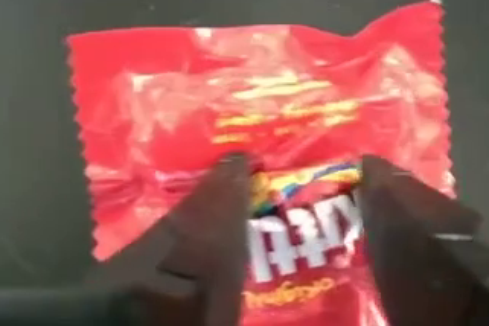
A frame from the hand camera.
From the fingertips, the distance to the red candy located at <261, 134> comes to 0.022 m.
